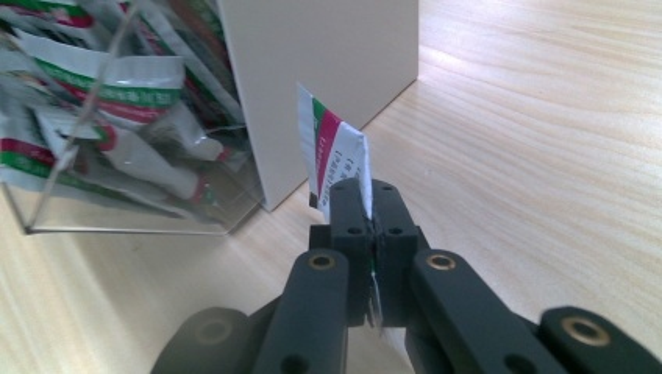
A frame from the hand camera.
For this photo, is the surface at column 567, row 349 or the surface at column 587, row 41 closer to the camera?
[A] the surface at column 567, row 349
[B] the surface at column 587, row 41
A
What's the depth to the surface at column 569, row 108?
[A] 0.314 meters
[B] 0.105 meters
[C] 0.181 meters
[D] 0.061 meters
C
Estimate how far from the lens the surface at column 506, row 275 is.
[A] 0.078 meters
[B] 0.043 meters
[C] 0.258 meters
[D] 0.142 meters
D
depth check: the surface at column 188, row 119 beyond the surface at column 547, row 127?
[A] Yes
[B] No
B
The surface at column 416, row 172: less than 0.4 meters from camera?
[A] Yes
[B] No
A
